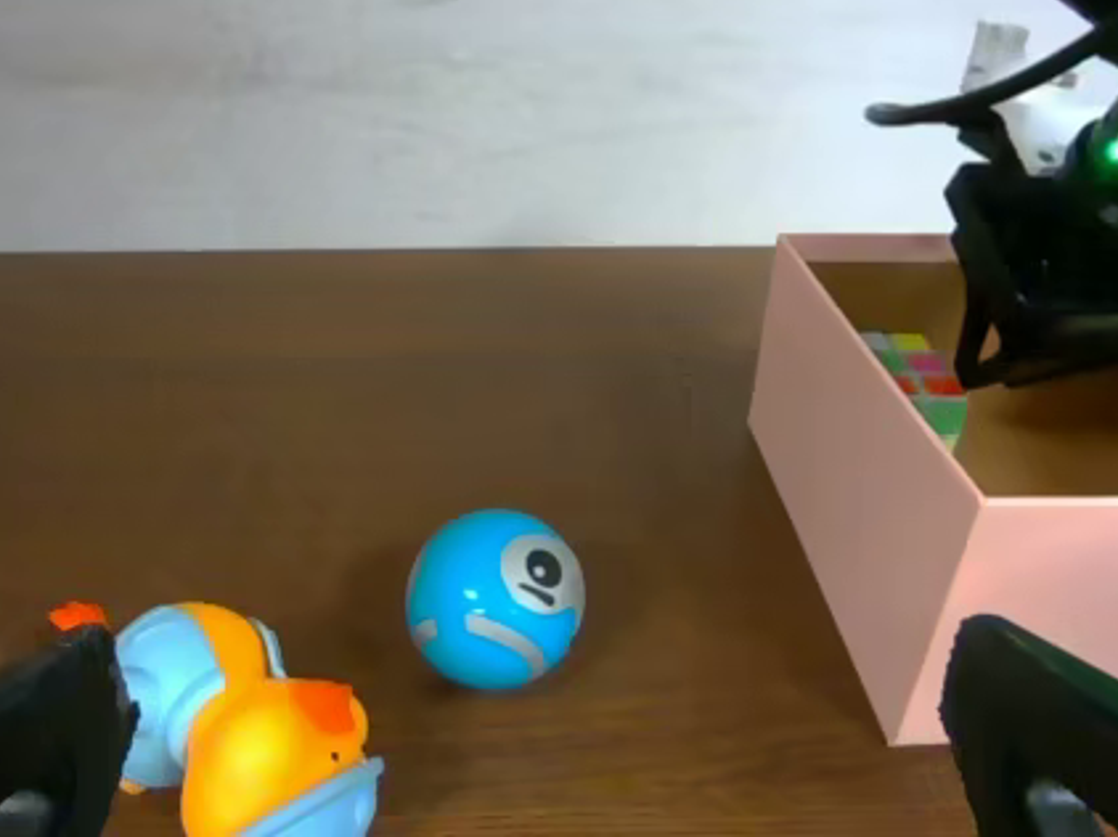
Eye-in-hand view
In this photo, the way the multicoloured cube at <917, 364> must go, left or right, to reach the blue ball at <494, 581> is left.
Sliding the multicoloured cube at <917, 364> over to the blue ball at <494, 581> would move it in the image in this vertical direction: down.
